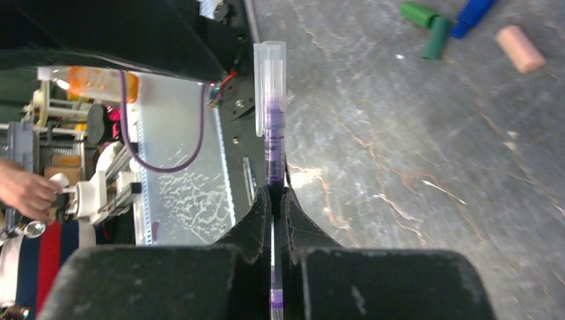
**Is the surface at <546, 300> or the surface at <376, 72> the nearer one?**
The surface at <546, 300>

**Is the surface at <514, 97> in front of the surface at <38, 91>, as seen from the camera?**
Yes

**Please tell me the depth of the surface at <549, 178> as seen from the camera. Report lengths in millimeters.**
Around 177 mm

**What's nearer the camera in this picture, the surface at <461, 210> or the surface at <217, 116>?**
The surface at <461, 210>

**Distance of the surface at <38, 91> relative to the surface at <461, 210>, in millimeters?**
Around 4895 mm

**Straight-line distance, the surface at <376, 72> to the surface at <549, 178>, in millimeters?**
Around 150 mm

